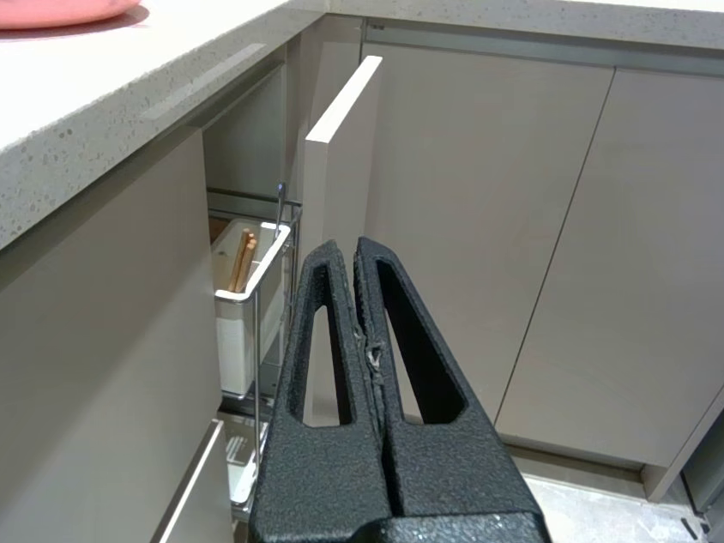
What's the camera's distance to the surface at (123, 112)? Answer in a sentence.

Relative to the camera, the surface at (123, 112) sits at a depth of 28.8 cm.

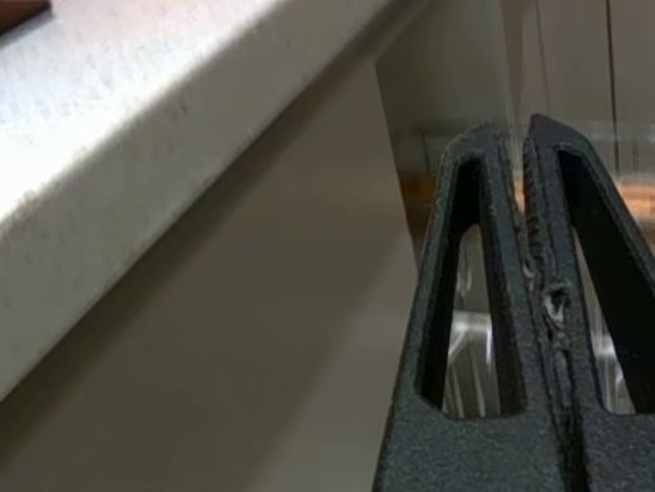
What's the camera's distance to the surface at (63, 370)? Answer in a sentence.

Relative to the camera, the surface at (63, 370) sits at a depth of 28.5 cm.

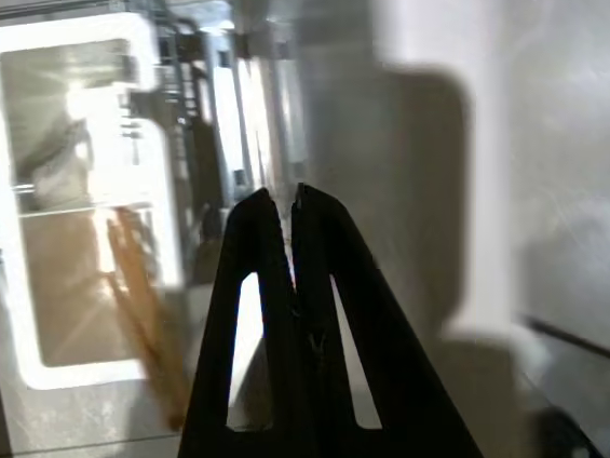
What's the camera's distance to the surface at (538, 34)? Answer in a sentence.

Relative to the camera, the surface at (538, 34) sits at a depth of 86.5 cm.

